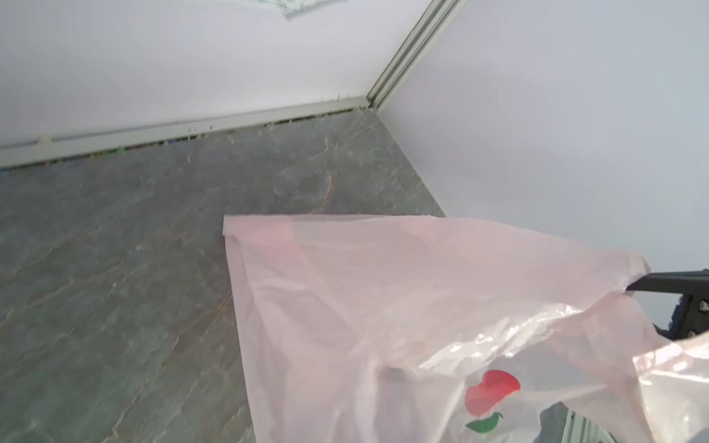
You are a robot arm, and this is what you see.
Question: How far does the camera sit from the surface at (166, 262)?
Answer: The distance from the camera to the surface at (166, 262) comes out to 35.4 centimetres.

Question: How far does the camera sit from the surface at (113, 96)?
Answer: The distance from the camera to the surface at (113, 96) comes out to 35.9 centimetres.

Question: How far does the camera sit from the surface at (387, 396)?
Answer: The distance from the camera to the surface at (387, 396) comes out to 8.0 centimetres.

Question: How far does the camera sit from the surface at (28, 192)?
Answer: The distance from the camera to the surface at (28, 192) comes out to 32.2 centimetres.

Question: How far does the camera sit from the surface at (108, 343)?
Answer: The distance from the camera to the surface at (108, 343) comes out to 30.2 centimetres.

